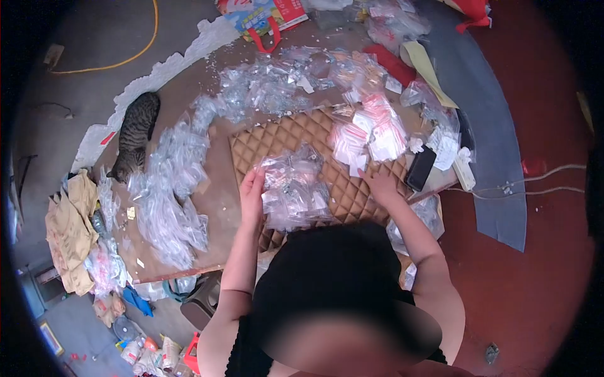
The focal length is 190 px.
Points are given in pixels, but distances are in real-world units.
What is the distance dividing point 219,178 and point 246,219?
337 mm

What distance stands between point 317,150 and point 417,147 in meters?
0.347

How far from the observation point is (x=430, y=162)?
565 mm

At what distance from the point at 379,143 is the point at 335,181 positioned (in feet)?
0.639

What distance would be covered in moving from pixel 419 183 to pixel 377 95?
0.331 m

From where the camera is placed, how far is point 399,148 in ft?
1.895

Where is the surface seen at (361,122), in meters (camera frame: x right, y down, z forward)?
(0.182, -0.226, 0.578)

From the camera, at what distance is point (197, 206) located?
0.689 metres

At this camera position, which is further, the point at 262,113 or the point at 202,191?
the point at 202,191

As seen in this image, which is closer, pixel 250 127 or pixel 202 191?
pixel 250 127

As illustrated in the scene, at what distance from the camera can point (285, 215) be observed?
575 millimetres

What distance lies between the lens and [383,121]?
0.564 m

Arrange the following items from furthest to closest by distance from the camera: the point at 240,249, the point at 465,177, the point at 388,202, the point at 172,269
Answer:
the point at 172,269
the point at 465,177
the point at 388,202
the point at 240,249

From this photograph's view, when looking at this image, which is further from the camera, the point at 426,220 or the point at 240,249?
the point at 426,220

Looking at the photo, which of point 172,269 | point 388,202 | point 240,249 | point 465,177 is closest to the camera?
point 240,249

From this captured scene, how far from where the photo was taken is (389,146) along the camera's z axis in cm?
58.2

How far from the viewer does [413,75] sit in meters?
0.523

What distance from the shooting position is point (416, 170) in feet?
1.917

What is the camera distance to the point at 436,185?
1.966ft

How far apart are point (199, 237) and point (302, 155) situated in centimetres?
49.2

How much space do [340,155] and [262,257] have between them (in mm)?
466

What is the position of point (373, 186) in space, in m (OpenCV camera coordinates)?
(0.194, -0.020, 0.526)

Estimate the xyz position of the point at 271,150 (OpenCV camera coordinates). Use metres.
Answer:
(-0.114, -0.141, 0.623)
